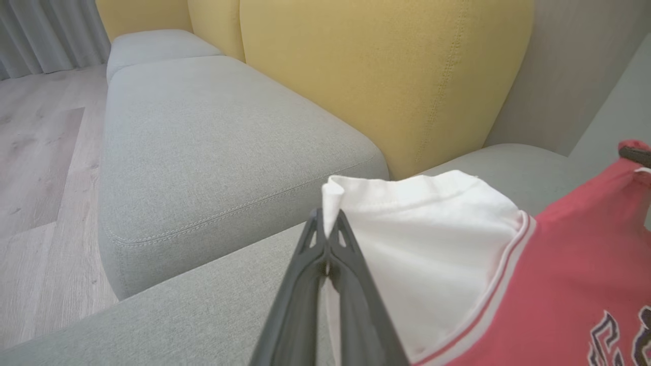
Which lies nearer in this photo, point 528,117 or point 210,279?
point 210,279

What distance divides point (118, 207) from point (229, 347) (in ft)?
1.029

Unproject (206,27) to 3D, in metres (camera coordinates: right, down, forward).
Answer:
(-0.789, -1.108, 1.605)

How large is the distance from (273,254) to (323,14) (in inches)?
26.15

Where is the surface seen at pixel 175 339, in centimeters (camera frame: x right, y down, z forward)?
(-13.0, 12.7, 21.0)

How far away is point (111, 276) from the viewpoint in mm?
360

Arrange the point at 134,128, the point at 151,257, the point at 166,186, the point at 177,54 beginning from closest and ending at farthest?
the point at 151,257
the point at 166,186
the point at 134,128
the point at 177,54

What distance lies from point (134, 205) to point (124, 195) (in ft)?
0.118

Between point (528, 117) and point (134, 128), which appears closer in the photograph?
point (134, 128)

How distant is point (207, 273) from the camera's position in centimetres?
27.9

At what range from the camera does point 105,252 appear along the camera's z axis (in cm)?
35.6

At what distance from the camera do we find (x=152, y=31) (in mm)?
1772

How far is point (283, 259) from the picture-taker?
0.287 meters

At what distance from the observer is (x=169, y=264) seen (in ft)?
1.167

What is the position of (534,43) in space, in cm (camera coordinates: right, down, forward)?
(48.2, -34.7, 54.6)

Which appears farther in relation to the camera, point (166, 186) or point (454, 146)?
point (454, 146)

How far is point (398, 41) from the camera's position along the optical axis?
49.5cm

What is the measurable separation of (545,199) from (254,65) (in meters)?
1.206

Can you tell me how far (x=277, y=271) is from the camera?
270mm

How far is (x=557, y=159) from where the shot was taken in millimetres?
499

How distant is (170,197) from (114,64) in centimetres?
119.8

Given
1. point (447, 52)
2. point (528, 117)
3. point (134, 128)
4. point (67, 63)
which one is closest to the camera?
point (447, 52)
